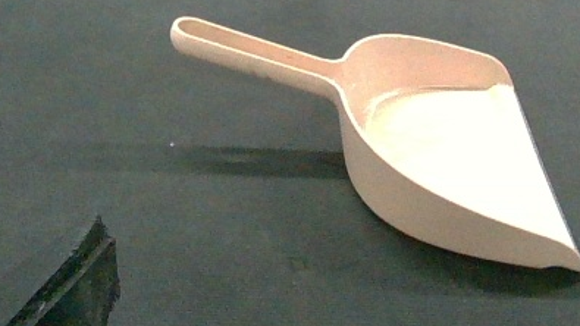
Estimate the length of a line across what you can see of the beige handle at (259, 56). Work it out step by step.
Actual size: about 12.5 cm
Endpoints: (170, 30), (333, 79)
Apparent size = sqrt((333 - 170)^2 + (79 - 30)^2) = 170 px
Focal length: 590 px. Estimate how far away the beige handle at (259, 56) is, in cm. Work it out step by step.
Distance = focal length * actual size / apparent size = 590 * 12.5 / 170 = 43.4 cm
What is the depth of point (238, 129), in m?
0.487
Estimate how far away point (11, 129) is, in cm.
47.1
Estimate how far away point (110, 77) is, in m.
0.550
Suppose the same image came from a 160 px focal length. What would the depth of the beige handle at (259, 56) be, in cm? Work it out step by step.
Distance = focal length * actual size / apparent size = 160 * 12.5 / 170 = 11.8 cm
